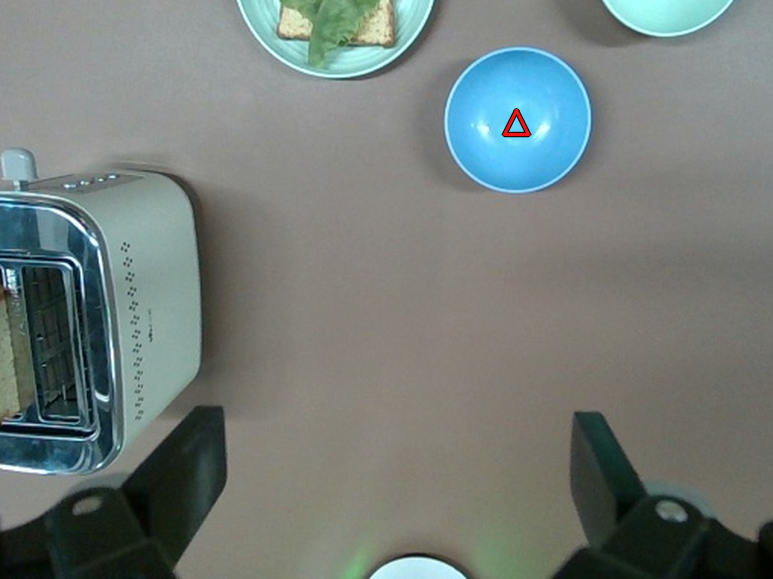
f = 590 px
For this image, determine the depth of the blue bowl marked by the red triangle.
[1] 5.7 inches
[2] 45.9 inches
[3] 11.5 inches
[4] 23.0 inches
[4]
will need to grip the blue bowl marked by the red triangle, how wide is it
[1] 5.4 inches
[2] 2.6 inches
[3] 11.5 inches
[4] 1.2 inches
[1]
